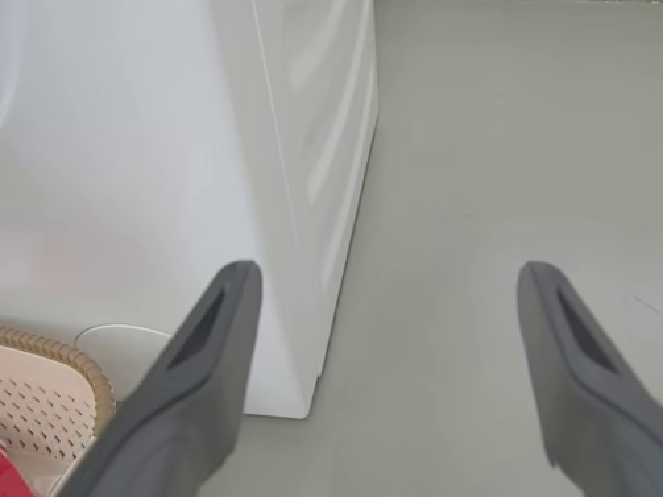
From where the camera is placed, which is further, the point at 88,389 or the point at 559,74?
the point at 559,74

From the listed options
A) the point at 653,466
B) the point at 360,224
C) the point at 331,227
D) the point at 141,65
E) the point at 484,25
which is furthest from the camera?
the point at 484,25

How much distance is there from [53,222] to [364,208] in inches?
14.32

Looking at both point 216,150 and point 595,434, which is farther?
point 216,150

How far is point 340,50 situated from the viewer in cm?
49.7

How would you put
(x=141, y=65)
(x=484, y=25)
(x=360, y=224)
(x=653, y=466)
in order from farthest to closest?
(x=484, y=25) → (x=360, y=224) → (x=141, y=65) → (x=653, y=466)

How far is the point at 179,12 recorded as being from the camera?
0.833 feet

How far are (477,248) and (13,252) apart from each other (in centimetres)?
40.3

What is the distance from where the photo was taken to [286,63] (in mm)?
352

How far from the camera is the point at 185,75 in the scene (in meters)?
0.28

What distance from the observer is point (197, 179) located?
325 mm

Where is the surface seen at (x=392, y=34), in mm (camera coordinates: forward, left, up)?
(919, -87, 313)

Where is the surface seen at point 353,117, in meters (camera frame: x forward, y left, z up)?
(0.587, -0.020, 0.120)

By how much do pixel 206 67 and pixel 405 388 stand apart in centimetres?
34.3

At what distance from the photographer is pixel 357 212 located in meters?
0.67

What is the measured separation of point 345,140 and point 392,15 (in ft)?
1.61

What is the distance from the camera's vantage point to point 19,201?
0.36 meters

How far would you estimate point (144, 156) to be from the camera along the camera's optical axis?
318mm

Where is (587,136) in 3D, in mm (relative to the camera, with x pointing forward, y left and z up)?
(725, -295, 129)

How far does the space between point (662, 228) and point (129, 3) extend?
54.9 cm

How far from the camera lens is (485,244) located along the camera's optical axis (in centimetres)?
63.0

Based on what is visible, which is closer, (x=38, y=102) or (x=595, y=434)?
(x=595, y=434)

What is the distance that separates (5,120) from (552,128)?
601mm
